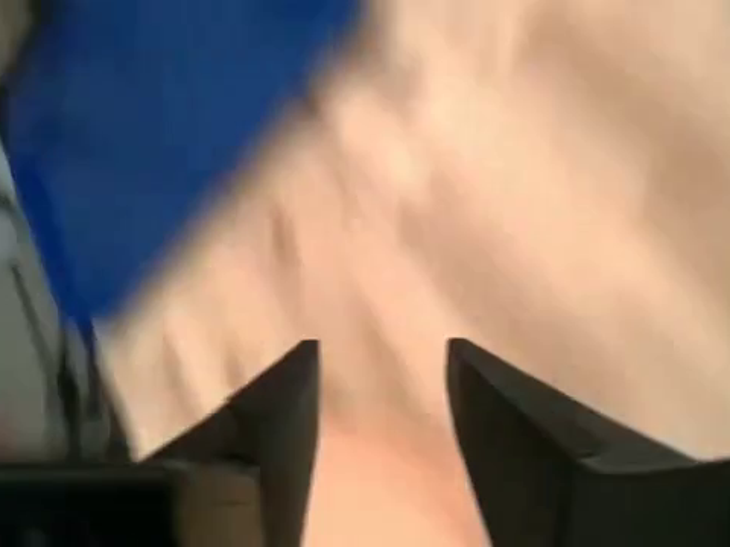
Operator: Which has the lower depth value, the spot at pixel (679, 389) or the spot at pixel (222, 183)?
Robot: The spot at pixel (679, 389).
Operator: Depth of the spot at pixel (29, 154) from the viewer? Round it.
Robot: 55 cm.
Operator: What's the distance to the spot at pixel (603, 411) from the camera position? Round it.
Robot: 26 cm.
